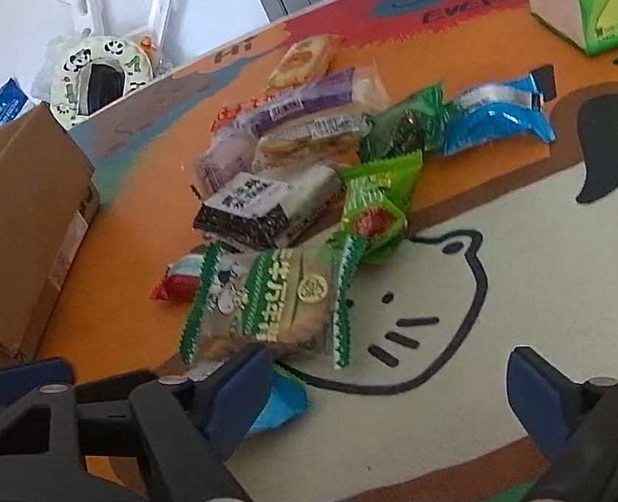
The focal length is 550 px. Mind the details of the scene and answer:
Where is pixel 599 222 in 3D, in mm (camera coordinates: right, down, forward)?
(123, -12, 212)

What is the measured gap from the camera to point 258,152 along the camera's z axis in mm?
301

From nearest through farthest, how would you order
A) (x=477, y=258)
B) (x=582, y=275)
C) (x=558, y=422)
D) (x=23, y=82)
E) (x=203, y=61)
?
1. (x=558, y=422)
2. (x=582, y=275)
3. (x=477, y=258)
4. (x=203, y=61)
5. (x=23, y=82)

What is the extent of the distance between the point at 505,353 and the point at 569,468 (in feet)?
0.435

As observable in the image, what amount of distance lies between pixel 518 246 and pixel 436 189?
62 mm

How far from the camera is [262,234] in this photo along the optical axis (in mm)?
267

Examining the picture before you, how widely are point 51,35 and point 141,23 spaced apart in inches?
14.78

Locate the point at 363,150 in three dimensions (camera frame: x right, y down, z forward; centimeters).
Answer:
(2.9, -5.4, 29.3)

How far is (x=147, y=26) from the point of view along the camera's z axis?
1.822 meters

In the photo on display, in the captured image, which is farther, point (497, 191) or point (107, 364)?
point (107, 364)

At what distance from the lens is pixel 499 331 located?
19.9 centimetres

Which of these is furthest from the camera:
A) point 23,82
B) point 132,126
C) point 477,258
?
point 23,82

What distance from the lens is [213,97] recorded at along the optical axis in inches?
20.10

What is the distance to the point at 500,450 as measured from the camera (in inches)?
6.48

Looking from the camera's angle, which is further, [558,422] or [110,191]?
[110,191]

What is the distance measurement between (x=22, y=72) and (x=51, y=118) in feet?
6.282

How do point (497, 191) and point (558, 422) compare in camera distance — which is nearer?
point (558, 422)

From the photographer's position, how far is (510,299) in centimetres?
20.7

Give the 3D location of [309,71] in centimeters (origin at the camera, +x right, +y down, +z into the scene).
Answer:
(-0.2, -13.7, 40.9)

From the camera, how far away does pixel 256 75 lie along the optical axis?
50.9 centimetres

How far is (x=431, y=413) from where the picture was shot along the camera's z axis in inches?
7.35

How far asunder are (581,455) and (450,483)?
11.0cm

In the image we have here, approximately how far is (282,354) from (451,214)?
0.103m
